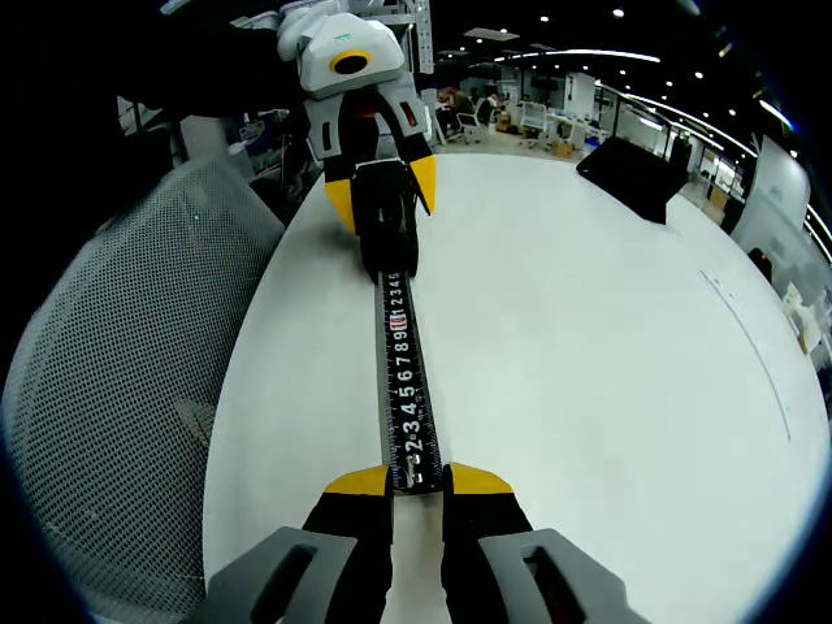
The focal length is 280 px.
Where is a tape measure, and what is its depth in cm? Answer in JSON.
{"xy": [414, 458], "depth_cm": 11.9}
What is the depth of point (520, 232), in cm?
26.3
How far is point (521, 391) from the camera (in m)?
0.152
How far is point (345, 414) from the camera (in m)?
0.149
